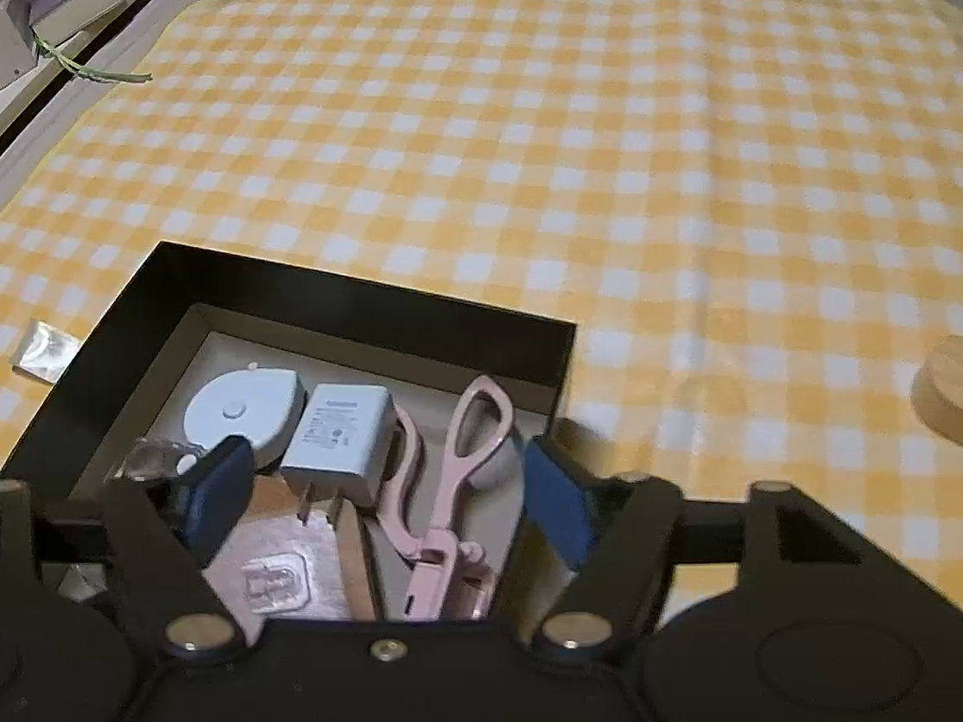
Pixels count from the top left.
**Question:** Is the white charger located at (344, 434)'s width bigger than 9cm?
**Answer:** no

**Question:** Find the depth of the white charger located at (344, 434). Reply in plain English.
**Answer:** In camera coordinates, the white charger located at (344, 434) has a depth of 25.0cm.

